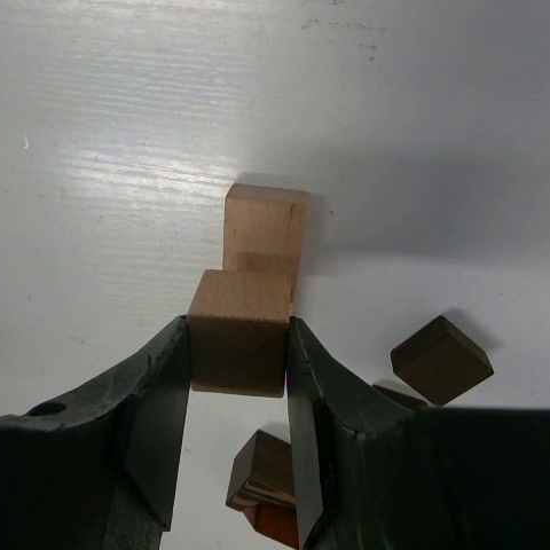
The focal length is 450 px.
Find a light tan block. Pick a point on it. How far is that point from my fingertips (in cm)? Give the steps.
Where the fingertips would meet: pixel (239, 328), depth ≈ 14.9 cm
Light tan block: pixel (241, 339), depth ≈ 13.7 cm
Forward = object depth − fingertip depth = 13.7 − 14.9 = -1.2 cm
Right of the fingertips ≈ 0.1 cm
Down from the fingertips ≈ 0.2 cm
Distance = √(forward² + right² + down²) = √((-1.2)² + 0.1² + 0.2²) = 1.2 cm
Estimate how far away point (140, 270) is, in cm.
20.1
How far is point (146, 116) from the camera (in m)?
0.167
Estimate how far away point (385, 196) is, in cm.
17.1
